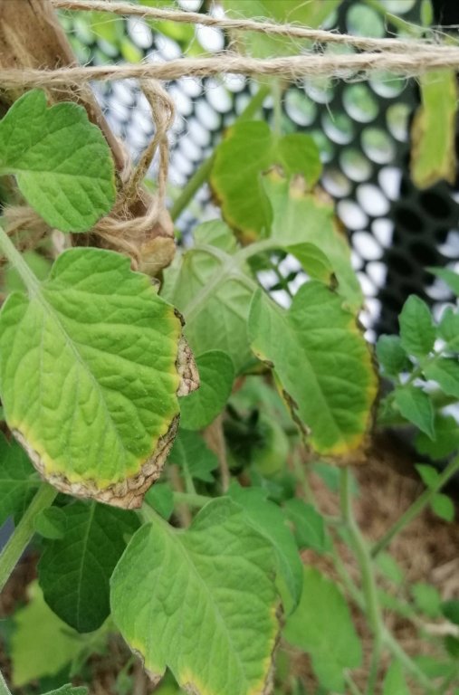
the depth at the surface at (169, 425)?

0.370 meters

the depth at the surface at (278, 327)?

0.457 meters

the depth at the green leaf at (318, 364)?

0.465 meters

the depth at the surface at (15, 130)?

0.372 meters

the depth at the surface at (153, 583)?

0.407 meters

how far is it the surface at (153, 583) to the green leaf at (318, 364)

0.116 meters

